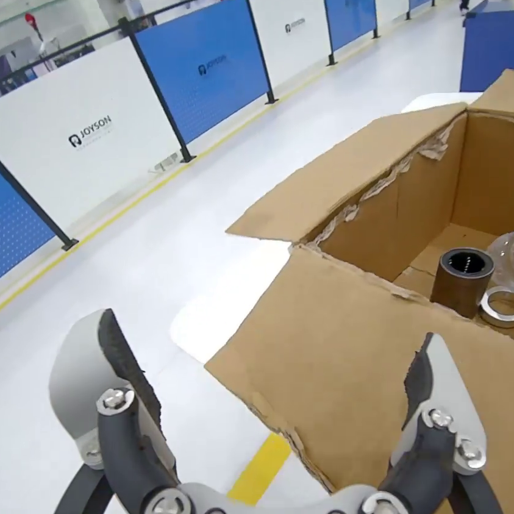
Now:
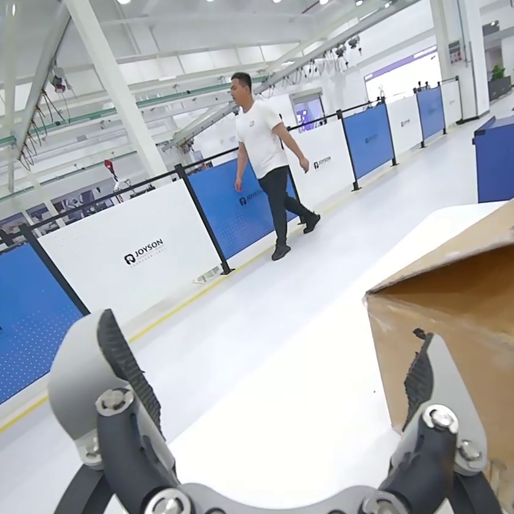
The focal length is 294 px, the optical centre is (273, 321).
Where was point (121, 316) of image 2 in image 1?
[72, 212]
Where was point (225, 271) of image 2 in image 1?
[186, 159]
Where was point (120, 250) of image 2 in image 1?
[63, 129]
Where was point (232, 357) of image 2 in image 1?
[205, 251]
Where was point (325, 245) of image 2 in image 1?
[298, 132]
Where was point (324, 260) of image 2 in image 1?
[296, 149]
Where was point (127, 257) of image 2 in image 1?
[71, 138]
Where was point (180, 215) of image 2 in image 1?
[129, 86]
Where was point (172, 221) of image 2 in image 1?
[121, 93]
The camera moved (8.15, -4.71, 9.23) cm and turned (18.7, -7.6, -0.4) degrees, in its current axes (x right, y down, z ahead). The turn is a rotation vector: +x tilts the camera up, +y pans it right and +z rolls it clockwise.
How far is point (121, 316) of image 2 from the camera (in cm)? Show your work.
Same point in image 1: (72, 212)
Lens distortion: too large to triangulate
Depth ≈ 266.6 cm
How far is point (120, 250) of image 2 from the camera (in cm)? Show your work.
Same point in image 1: (63, 129)
Lens distortion: too large to triangulate
Depth ≈ 255.9 cm
